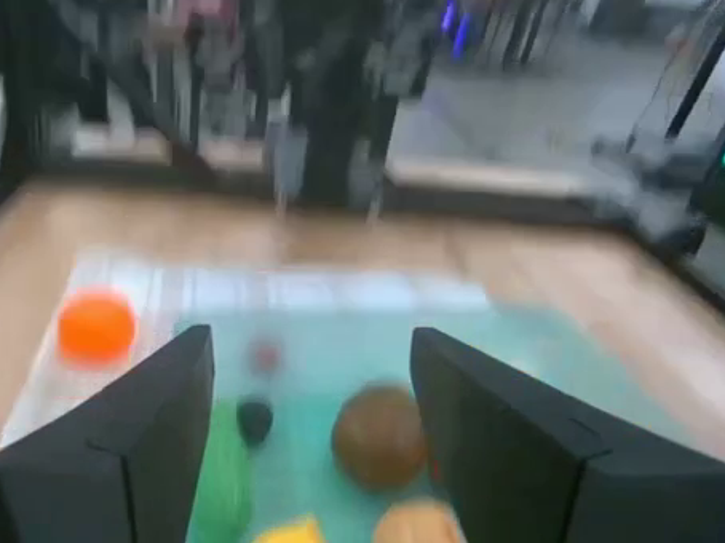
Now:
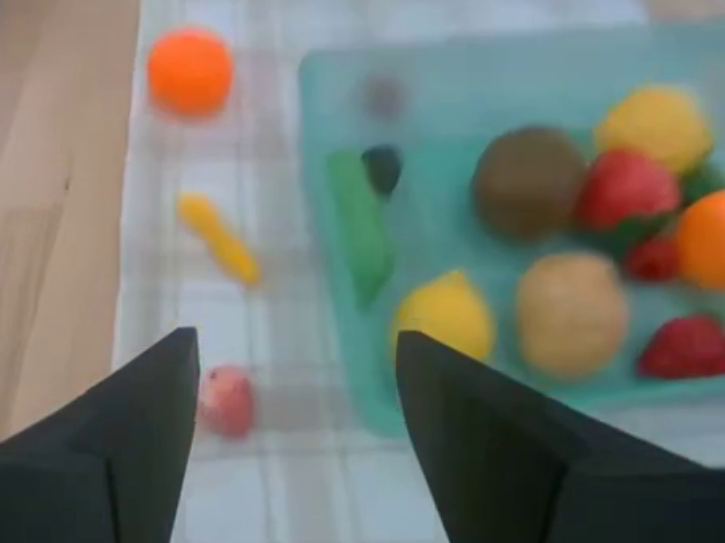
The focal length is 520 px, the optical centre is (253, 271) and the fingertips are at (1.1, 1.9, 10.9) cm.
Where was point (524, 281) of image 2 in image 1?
[378, 533]
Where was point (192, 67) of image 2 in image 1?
[96, 322]
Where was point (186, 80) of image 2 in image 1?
[88, 332]
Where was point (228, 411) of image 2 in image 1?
out of view
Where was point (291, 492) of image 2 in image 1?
out of view
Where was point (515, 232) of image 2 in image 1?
[368, 481]
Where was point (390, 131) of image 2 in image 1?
[267, 387]
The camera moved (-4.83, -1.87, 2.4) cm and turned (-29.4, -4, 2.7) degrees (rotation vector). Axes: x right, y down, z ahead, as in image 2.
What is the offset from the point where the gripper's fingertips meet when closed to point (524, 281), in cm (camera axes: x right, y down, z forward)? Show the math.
Match in image 1: (378, 533)
Lens distortion: small
Without the rotation = (378, 533) rotated by (29.4, 4, -2.7) degrees = (408, 242)
Disparity in x = 408 - 524 = -116 px
Pixels from centre = 408 - 253 = 155 px
Depth = (focal length * move right - pixels from centre * move ahead) / disparity = (520 * (-4.83) - 155 * 2.4) / (-116) = (-2511.6 - 372) / (-116) = -2883.6 / (-116) = 24.9 cm
Right of the camera = (x - centre x) * depth / focal length = (524 - 253) * 24.9 / 520 = 13.0 cm
Down from the camera = (y - centre y) * depth / focal length = (281 - 271) * 24.9 / 520 = 0.5 cm
From the fingertips = (right, down, depth) - fingertips = (13.0, 0.5, 24.9) - (1.1, 1.9, 10.9) = (11.9, -1.4, 14.0) cm
Between the fingers? no
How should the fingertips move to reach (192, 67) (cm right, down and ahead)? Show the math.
Match in image 1: (96, 322)
Lens distortion: small
Without the rotation = (96, 322) rotated by (29.4, 4, -2.7) degrees = (120, 51)
Disparity in x = 120 - 192 = -72 px
Pixels from centre = 120 - 253 = -133 px
Depth = (focal length * move right - pixels from centre * move ahead) / disparity = (520 * (-4.83) - (-133) * 2.4) / (-72) = (-2511.6 - (-319.2)) / (-72) = -2192.4 / (-72) = 30.5 cm
Right of the camera = (x - centre x) * depth / focal length = (192 - 253) * 30.5 / 520 = -3.6 cm
Down from the camera = (y - centre y) * depth / focal length = (67 - 271) * 30.5 / 520 = -12.0 cm
From the fingertips = (right, down, depth) - fingertips = (-3.6, -12.0, 30.5) - (1.1, 1.9, 10.9) = (-4.7, -13.9, 19.6) cm
Between the fingers? no
